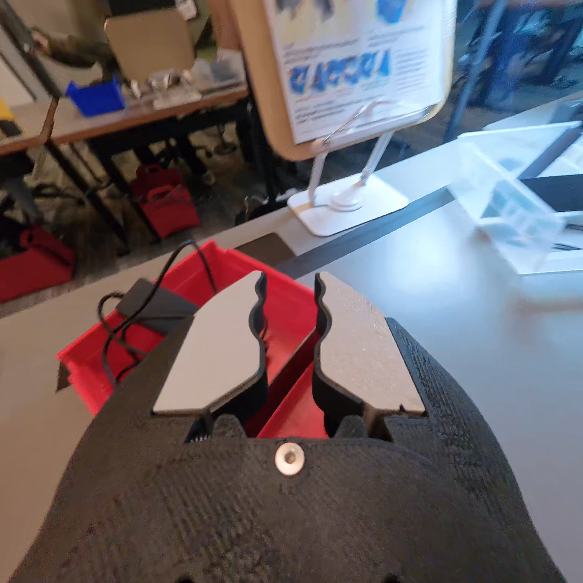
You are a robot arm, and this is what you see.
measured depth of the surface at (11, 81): 172 cm
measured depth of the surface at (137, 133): 123 cm
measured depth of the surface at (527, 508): 22 cm
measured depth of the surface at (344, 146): 39 cm
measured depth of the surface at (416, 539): 4 cm
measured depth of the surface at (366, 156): 217 cm
